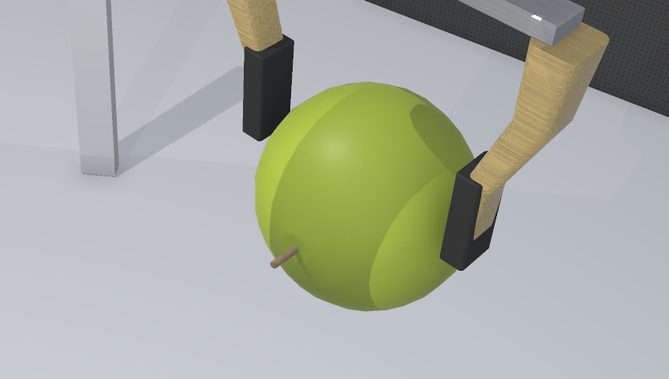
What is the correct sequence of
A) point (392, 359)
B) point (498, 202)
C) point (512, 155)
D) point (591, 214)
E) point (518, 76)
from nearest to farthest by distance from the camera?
point (512, 155), point (498, 202), point (392, 359), point (591, 214), point (518, 76)

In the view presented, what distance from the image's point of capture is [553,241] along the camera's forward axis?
1905 mm

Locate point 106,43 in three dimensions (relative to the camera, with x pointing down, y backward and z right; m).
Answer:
(-0.244, -1.735, -0.381)

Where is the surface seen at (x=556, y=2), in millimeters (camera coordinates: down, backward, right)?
(-46, -253, 54)

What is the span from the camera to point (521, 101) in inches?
10.27

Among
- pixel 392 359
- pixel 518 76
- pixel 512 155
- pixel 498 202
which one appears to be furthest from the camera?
pixel 518 76

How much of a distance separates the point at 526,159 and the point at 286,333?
142.5 cm

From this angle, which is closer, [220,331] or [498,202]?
[498,202]

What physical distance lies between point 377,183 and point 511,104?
196.9 cm

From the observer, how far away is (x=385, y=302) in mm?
326

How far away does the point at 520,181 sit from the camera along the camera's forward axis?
203.1 centimetres

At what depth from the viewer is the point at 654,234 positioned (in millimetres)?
1946

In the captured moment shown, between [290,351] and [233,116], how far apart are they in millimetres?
628

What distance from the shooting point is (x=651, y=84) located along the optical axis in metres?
2.232

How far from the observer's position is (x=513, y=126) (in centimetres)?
26.7

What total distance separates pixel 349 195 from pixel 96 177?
5.491 ft

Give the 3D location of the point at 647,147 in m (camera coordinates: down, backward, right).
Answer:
(-0.088, -2.158, 0.652)

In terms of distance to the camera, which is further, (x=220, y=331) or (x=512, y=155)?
(x=220, y=331)

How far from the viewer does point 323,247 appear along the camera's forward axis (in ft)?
1.029

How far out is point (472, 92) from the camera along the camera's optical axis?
2.251 metres

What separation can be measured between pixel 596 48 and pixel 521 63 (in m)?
2.157

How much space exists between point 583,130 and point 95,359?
3.726 feet

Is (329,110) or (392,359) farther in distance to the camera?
(392,359)
